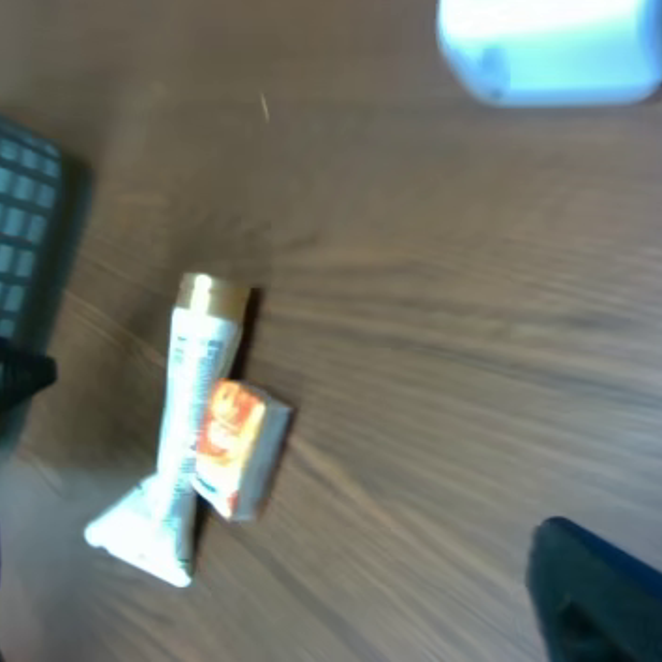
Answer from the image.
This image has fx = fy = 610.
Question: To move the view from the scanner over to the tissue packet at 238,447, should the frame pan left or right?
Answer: Left.

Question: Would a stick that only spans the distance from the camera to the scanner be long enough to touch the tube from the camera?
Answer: No.

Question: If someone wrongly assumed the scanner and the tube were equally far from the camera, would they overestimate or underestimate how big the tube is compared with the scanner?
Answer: Underestimate.

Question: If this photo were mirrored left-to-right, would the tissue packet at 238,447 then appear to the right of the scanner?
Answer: Yes.

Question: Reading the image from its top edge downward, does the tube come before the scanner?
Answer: No.

